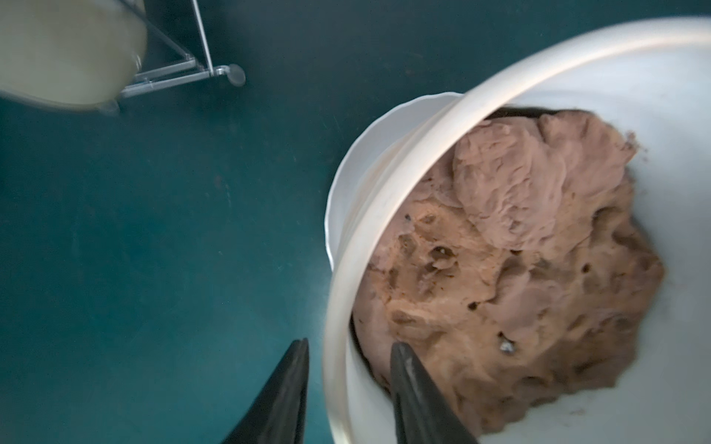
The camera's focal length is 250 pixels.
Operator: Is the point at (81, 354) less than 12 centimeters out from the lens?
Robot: nope
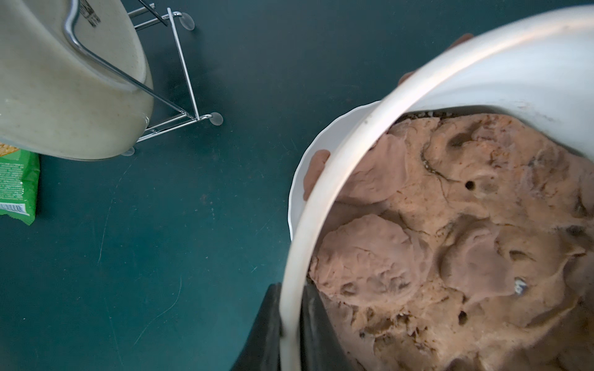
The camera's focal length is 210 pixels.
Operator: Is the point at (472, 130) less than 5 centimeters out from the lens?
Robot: nope
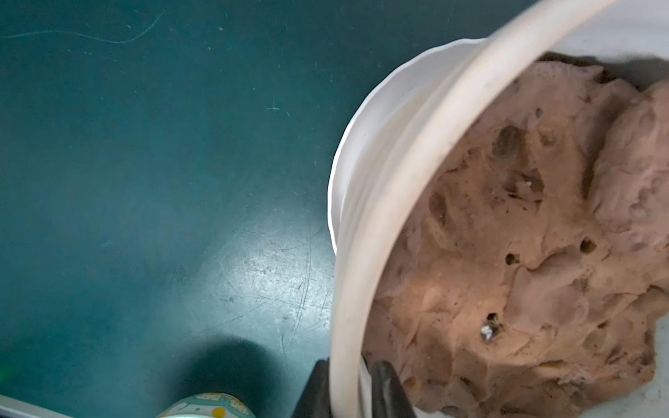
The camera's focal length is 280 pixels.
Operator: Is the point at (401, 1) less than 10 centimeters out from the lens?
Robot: nope
